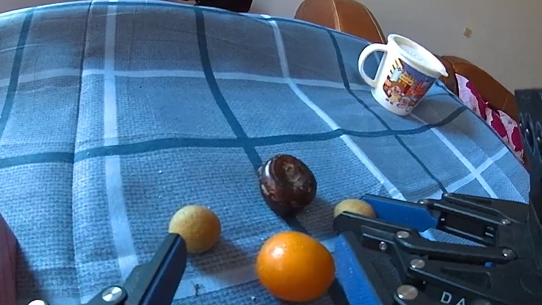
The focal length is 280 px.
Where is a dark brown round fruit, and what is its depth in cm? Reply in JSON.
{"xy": [288, 187], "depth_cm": 17.3}
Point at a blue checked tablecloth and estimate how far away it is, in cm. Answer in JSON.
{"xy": [140, 109], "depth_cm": 21.0}
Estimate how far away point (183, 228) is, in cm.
13.4
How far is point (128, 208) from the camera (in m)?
0.149
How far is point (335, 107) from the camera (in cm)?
32.2
